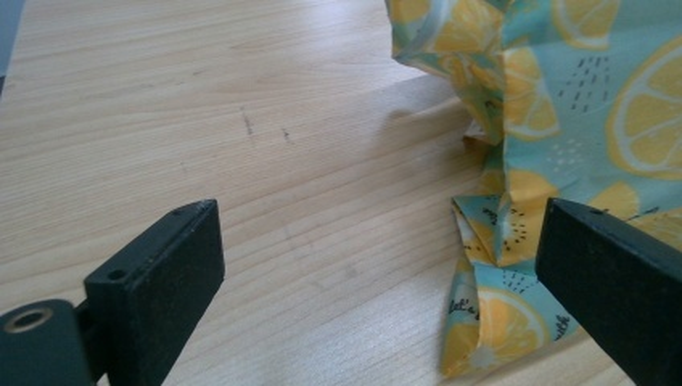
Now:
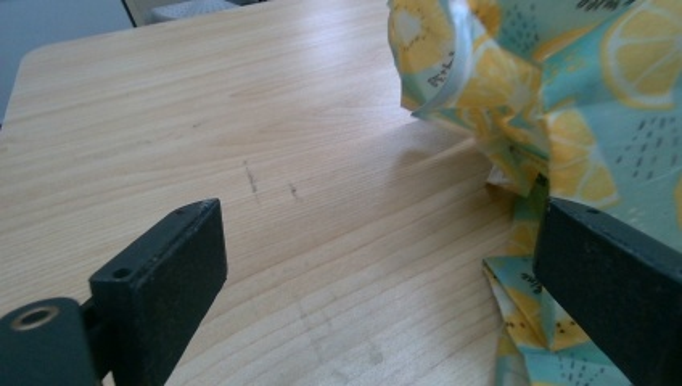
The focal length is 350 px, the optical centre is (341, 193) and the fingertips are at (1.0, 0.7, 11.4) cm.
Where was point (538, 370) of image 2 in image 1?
[484, 278]
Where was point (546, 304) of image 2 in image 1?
[499, 231]
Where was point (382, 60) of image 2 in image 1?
[378, 22]
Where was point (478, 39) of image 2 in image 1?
out of view
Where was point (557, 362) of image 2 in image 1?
[501, 273]
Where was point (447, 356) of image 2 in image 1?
[413, 275]
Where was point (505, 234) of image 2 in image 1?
[476, 180]
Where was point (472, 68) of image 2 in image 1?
[447, 12]
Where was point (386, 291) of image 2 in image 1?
[364, 221]
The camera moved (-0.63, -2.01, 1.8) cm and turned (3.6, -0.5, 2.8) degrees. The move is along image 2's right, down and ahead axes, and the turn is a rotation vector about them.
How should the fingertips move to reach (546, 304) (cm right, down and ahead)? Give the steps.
In image 1: (499, 231)
Lens distortion: small
Corrected for the turn = (499, 231) rotated by (-3.6, 0.5, -2.8) degrees = (506, 246)
Shift in y = 246 - 304 = -58 px
Pixels from centre = 246 - 193 = 53 px
Depth = (focal length * move down - pixels from centre * move ahead) / shift = (350 * (-2.01) - 53 * 1.8) / (-58) = (-703.5 - 95.4) / (-58) = -798.9 / (-58) = 13.8 cm
Right of the camera = (x - centre x) * depth / focal length = (546 - 341) * 13.8 / 350 = 8.1 cm
Down from the camera = (y - centre y) * depth / focal length = (304 - 193) * 13.8 / 350 = 4.4 cm
From the fingertips = (right, down, depth) - fingertips = (8.1, 4.4, 13.8) - (1.0, 0.7, 11.4) = (7.1, 3.7, 2.4) cm
Between the fingers? no
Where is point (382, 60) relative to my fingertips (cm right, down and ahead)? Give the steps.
In image 1: (378, 22)
Lens distortion: small, but the point shifts too little to triangulate reliably
Depth ~ 30.7 cm
Right of the camera = (x - centre x) * depth / focal length = (382 - 341) * 30.7 / 350 = 3.6 cm
Down from the camera = (y - centre y) * depth / focal length = (60 - 193) * 30.7 / 350 = -11.7 cm
From the fingertips = (right, down, depth) - fingertips = (3.6, -11.7, 30.7) - (1.0, 0.7, 11.4) = (2.6, -12.4, 19.3) cm
Between the fingers? no
